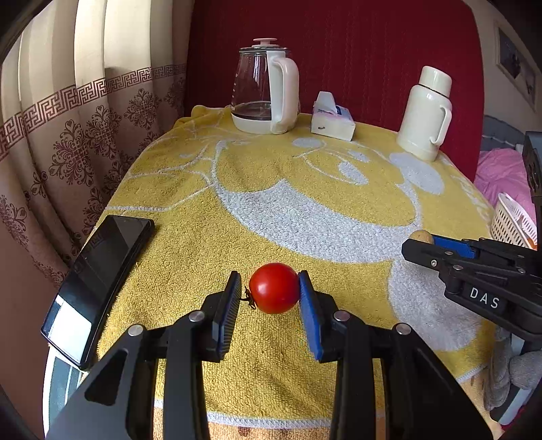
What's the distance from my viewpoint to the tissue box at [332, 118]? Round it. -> Somewhere near 38 cm.
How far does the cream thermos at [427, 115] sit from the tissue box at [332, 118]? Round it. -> Approximately 25 cm.
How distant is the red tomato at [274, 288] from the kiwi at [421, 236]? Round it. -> Somewhere around 13 cm.
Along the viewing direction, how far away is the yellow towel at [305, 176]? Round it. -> It's about 28 cm away.
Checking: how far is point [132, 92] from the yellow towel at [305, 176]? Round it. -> Estimated: 61 cm.
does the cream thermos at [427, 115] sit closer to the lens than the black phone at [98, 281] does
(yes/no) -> no
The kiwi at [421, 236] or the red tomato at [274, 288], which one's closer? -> It's the red tomato.
